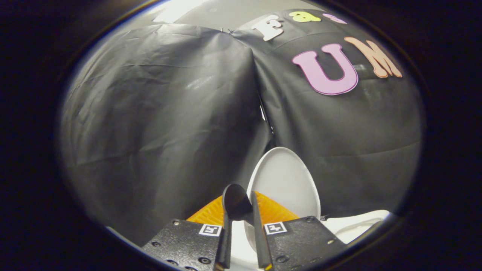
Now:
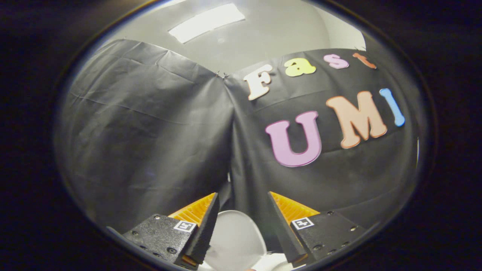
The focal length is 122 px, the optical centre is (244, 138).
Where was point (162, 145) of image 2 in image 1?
[178, 87]
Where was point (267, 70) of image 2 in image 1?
[274, 18]
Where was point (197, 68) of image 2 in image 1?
[199, 28]
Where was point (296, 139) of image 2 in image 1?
[329, 66]
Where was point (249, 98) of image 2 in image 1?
[264, 39]
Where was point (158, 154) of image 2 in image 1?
[173, 97]
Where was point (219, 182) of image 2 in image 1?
[254, 122]
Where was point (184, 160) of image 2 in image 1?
[208, 97]
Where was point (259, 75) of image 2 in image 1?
[267, 23]
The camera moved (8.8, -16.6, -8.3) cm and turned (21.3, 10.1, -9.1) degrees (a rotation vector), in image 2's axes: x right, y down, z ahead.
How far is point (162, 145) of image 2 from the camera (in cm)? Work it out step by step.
Match in image 1: (178, 87)
Lens distortion: too large to triangulate
Estimated depth: about 49.0 cm
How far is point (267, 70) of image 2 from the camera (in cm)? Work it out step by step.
Match in image 1: (274, 18)
Lens distortion: too large to triangulate
Estimated depth: about 89.8 cm
